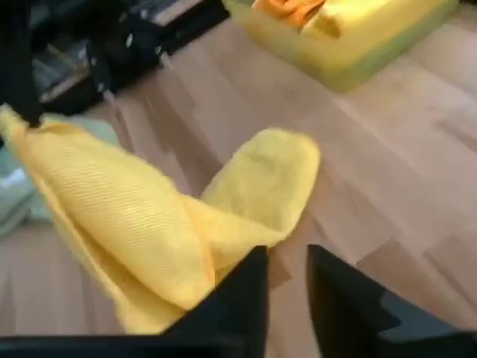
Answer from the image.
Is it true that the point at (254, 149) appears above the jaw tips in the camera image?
yes

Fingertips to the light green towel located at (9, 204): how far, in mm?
447 mm

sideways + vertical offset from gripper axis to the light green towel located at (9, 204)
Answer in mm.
312 mm left, 100 mm down

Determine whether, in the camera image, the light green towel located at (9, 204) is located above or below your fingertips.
above

